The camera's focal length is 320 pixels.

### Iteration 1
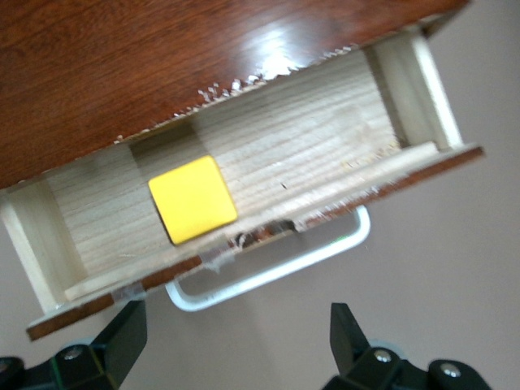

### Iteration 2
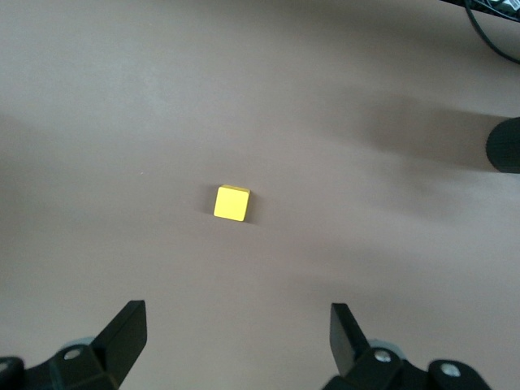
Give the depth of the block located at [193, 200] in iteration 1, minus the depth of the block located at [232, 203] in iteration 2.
-29.5 centimeters
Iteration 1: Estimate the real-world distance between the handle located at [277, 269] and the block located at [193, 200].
12.5 centimeters
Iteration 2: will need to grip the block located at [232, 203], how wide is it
5.6 centimeters
